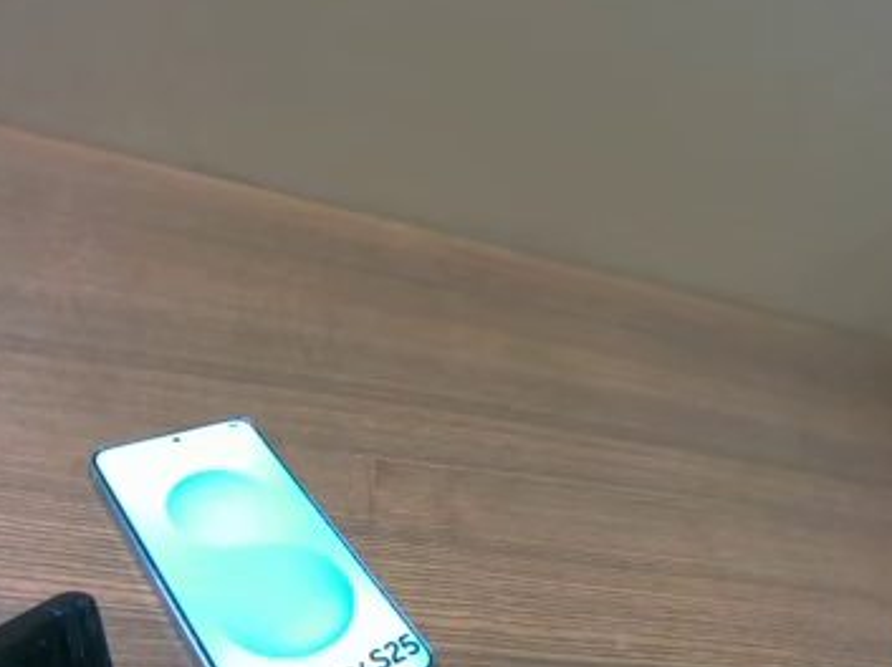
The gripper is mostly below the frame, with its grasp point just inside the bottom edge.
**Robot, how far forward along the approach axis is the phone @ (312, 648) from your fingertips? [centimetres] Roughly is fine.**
About 13 centimetres, forward only.

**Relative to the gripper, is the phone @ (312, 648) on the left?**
yes

